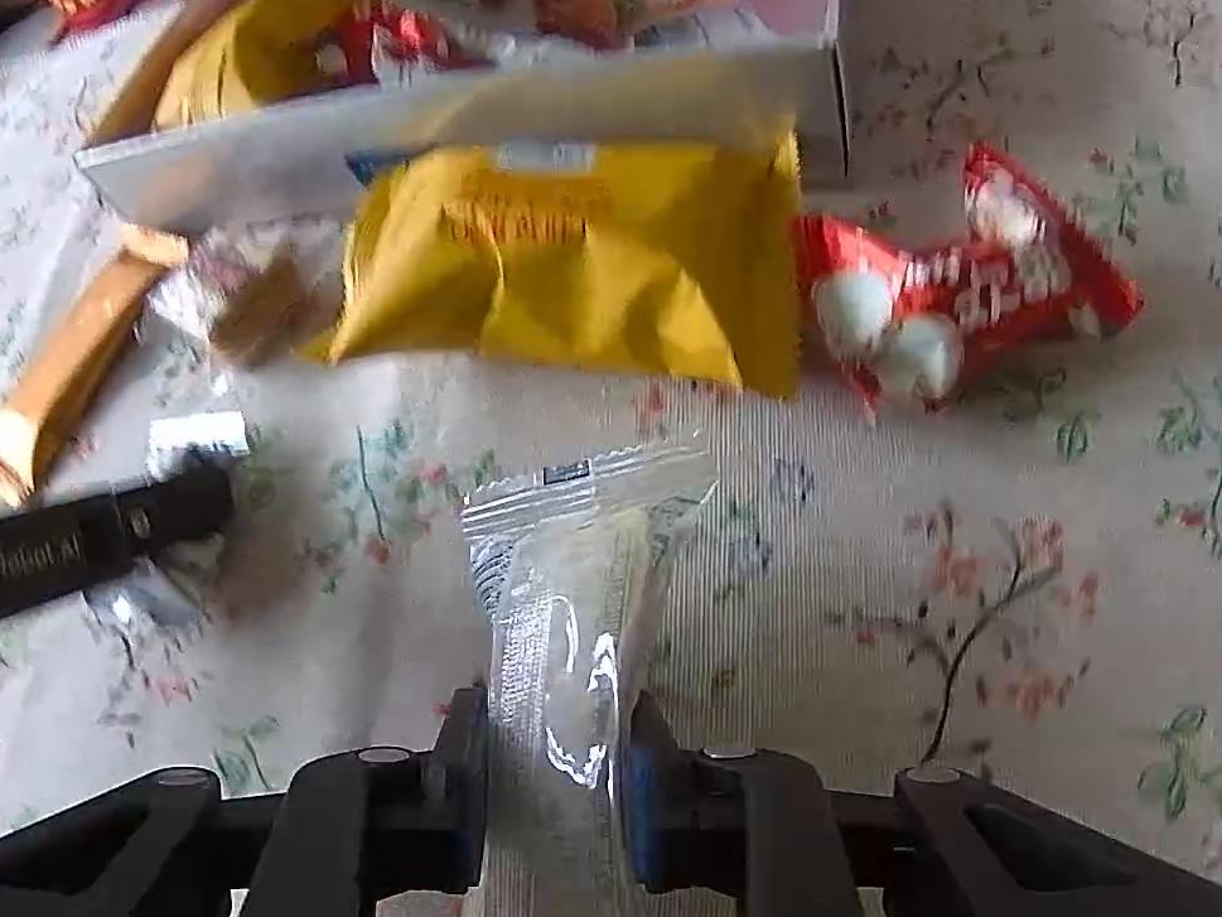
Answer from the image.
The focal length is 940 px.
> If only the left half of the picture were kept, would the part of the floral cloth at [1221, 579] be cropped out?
yes
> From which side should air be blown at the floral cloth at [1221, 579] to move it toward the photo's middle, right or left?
right
